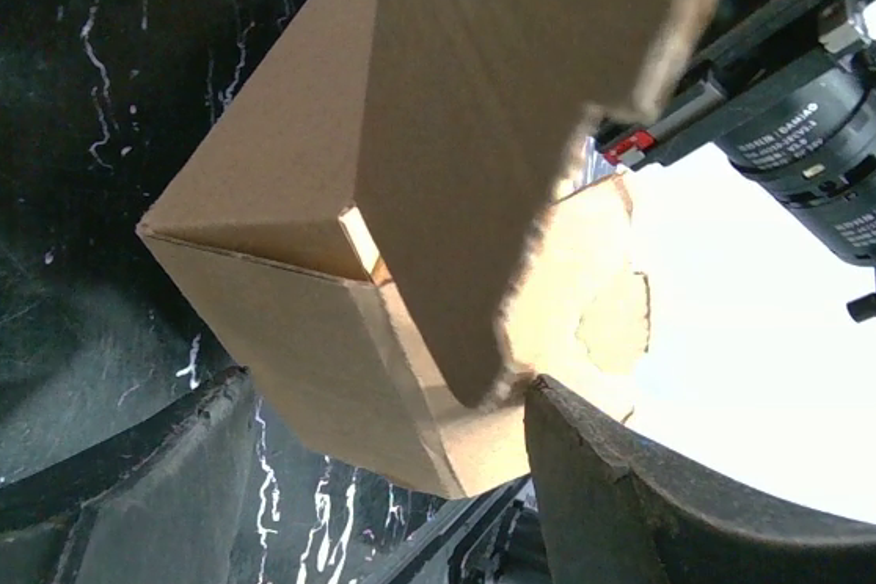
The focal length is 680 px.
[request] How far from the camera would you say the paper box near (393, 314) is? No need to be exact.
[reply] 118mm from the camera.
